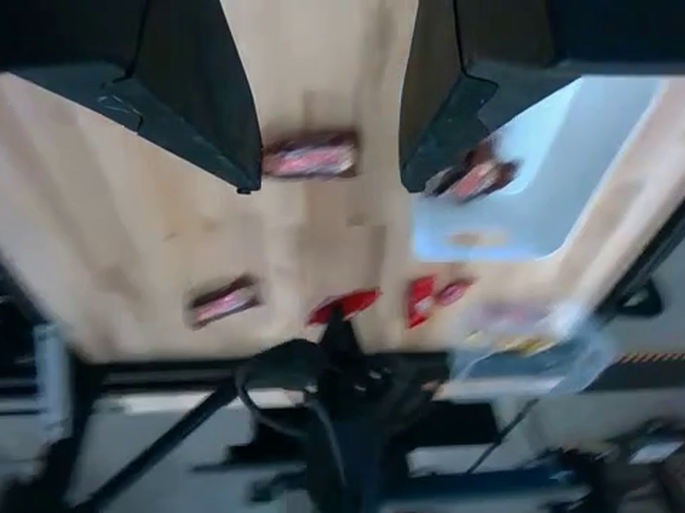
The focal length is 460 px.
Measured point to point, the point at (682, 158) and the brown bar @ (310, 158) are 364 mm apart.
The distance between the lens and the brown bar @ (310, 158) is 385 mm.
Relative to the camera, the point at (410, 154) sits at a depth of 86 mm.
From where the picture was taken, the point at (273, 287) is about 562 mm away.
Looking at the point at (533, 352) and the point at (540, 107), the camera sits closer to the point at (540, 107).
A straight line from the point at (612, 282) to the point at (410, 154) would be 609 mm long.
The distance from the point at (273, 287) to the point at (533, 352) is 406 mm.
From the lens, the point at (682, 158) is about 430 mm away.
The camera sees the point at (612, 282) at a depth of 586 mm.
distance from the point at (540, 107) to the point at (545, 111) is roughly 7 mm
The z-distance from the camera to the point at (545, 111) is 381 mm.
